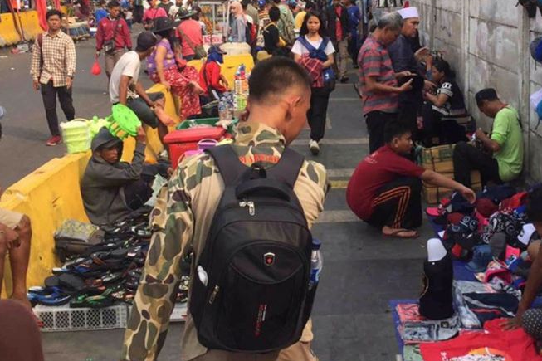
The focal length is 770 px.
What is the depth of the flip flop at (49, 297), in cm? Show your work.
Edge pixels: (27, 294), (71, 297)
Physical span ≈ 31.9 cm
Apparent span = sqrt((71 - 27)^2 + (297 - 294)^2) = 44 px
Depth = focal length * physical span / apparent span = 770 * 31.9 / 44 = 558.2 cm
